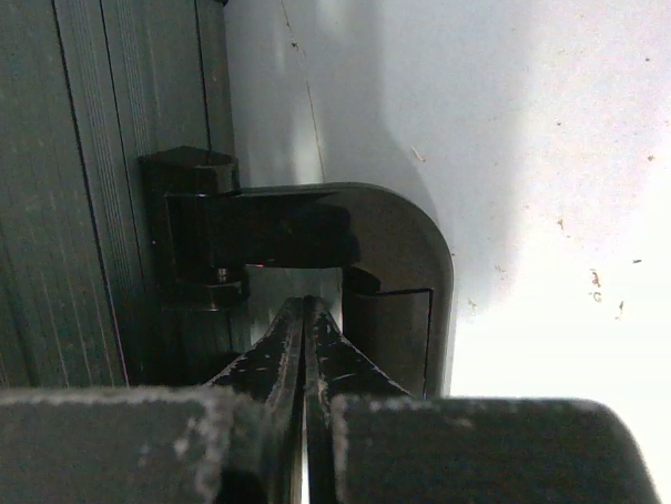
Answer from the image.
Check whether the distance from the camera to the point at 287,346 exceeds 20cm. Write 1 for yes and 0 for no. 0
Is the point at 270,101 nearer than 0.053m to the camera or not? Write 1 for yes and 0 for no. 0
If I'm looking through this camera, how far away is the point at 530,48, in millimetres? 98
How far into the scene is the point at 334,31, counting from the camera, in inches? 4.4
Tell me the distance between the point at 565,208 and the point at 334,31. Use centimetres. 6.5
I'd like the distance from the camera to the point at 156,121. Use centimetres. 9.8
